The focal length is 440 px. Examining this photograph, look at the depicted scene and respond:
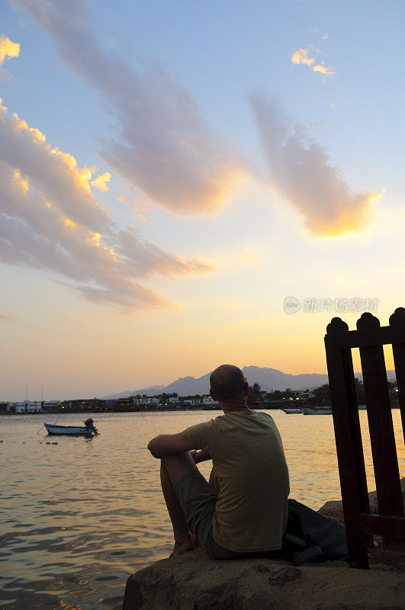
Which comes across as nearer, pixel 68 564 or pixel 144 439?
pixel 68 564

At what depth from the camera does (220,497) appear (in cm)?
336

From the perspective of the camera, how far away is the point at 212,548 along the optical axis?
11.1ft

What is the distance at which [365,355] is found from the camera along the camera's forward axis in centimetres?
308

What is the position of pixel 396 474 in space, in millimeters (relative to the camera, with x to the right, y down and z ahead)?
(1314, 1151, 2959)

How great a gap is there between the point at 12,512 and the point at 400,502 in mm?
8556

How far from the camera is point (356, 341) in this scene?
10.2 feet

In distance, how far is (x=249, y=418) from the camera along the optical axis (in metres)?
3.38

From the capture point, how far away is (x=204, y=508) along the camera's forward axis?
11.5ft

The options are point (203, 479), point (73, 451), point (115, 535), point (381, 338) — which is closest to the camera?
point (381, 338)

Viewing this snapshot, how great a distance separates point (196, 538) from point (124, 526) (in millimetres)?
4606

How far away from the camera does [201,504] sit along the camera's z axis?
139 inches

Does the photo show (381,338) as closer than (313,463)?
Yes

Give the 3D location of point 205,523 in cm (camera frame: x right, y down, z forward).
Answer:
(2, 174, 347)

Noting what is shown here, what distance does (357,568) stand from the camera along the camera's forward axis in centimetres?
294

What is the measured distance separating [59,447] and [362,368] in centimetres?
2994

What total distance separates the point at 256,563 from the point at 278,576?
0.36 m

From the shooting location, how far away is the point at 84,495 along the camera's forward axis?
1089 cm

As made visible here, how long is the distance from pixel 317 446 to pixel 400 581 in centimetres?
2245

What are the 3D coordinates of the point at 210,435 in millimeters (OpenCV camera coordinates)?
(64, 991, 3305)

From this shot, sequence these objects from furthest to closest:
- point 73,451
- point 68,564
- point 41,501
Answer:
point 73,451 → point 41,501 → point 68,564

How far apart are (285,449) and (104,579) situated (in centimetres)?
1806

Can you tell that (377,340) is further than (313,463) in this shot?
No
